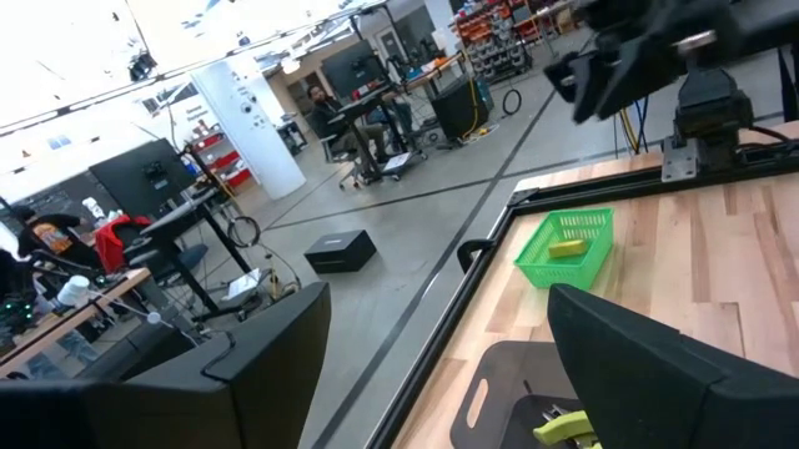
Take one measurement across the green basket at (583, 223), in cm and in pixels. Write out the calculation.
Real size: about 12.4 cm
Opposite edges: (523, 248), (609, 248)
Apparent size = 609 - 523 = 86 px
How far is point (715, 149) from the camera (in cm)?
61.5
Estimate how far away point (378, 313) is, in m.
2.342
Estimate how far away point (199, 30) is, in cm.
450.5
